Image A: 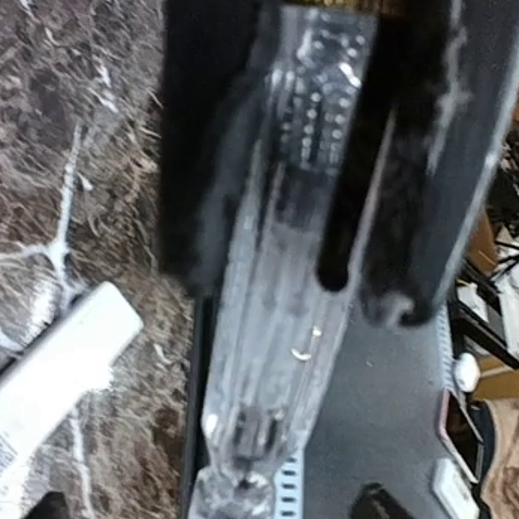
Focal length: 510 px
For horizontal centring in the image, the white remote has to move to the right.
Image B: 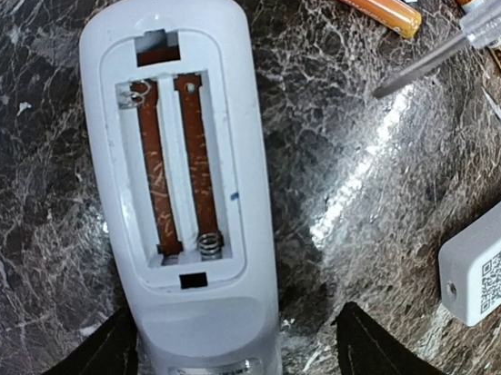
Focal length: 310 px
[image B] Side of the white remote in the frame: left.
